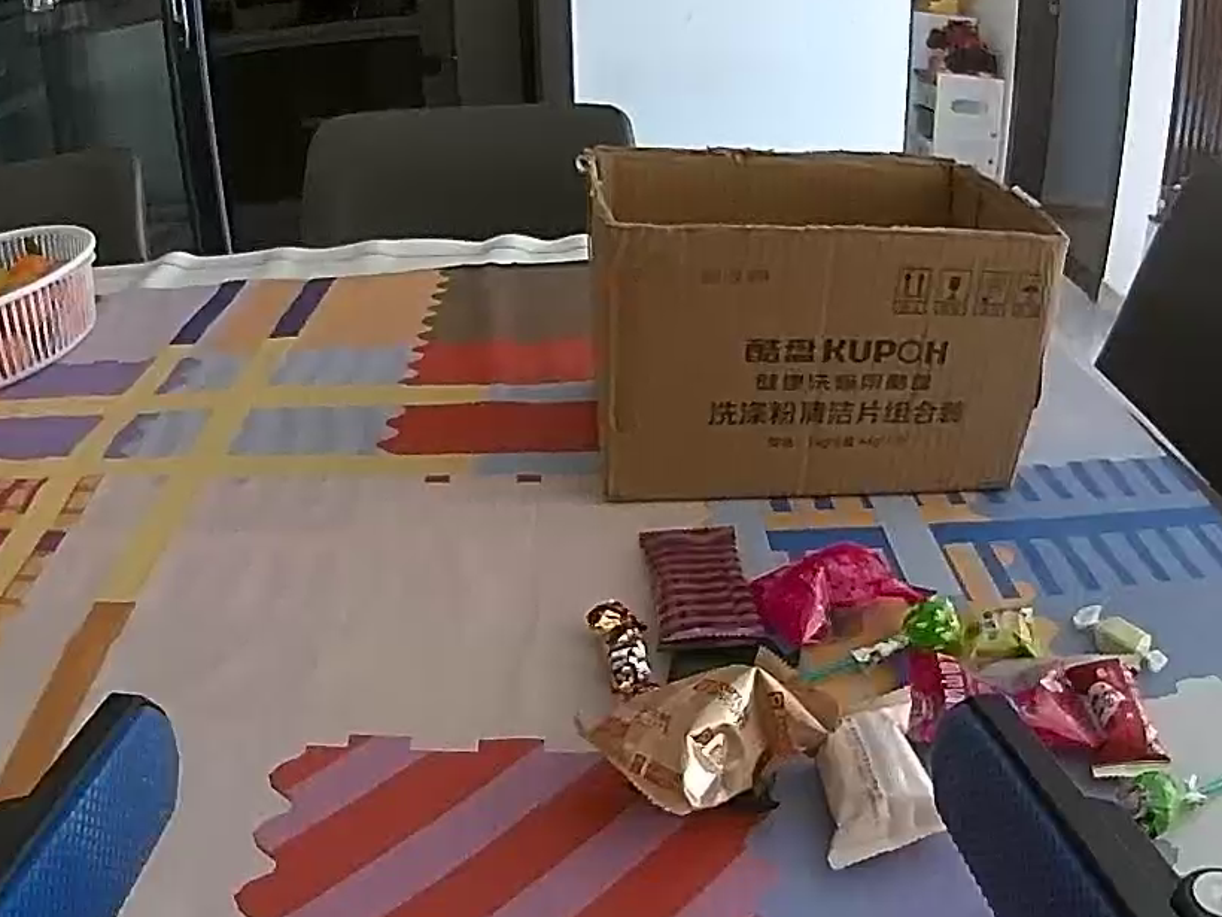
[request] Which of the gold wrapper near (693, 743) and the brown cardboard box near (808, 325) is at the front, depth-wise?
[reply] It looks like the gold wrapper is nearer.
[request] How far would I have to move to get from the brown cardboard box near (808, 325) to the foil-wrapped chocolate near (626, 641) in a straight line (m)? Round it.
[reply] 0.17 m or so.
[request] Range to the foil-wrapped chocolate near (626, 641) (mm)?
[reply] The depth is 357 mm.
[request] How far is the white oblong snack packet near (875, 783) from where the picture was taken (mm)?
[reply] It's roughly 282 mm from the lens.
